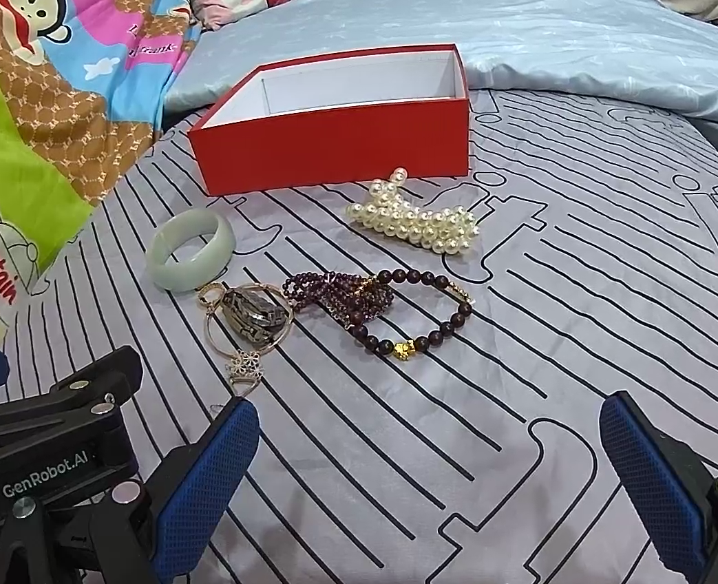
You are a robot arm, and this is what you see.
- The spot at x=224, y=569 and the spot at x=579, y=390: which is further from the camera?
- the spot at x=579, y=390
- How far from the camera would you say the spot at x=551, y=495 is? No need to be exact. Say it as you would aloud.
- one hundred fifty-six millimetres
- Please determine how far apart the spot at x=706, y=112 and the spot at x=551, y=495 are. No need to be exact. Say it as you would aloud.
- five hundred five millimetres
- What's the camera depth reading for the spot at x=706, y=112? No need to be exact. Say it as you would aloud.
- three hundred sixty millimetres
